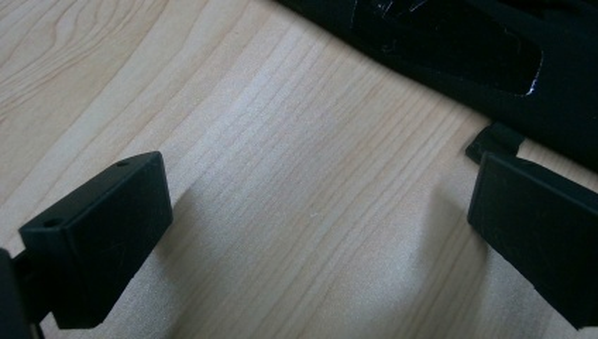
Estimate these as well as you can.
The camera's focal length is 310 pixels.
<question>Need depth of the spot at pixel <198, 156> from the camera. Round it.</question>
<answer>10 cm</answer>
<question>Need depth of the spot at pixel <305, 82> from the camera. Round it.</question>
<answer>12 cm</answer>
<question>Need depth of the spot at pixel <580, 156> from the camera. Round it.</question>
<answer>10 cm</answer>
